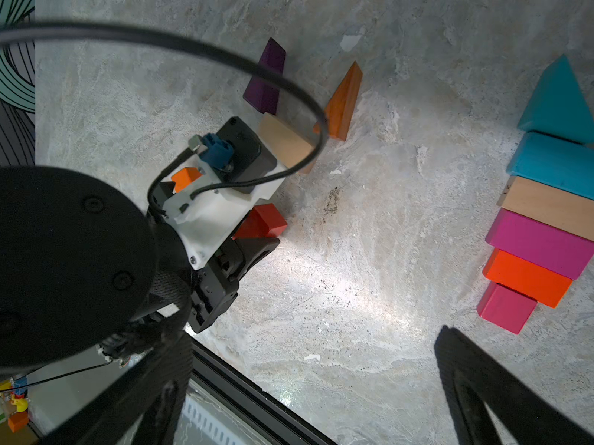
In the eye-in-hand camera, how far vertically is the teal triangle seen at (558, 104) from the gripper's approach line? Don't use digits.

eight centimetres up

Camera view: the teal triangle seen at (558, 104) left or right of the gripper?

right

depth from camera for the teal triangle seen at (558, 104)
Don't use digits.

seventeen centimetres

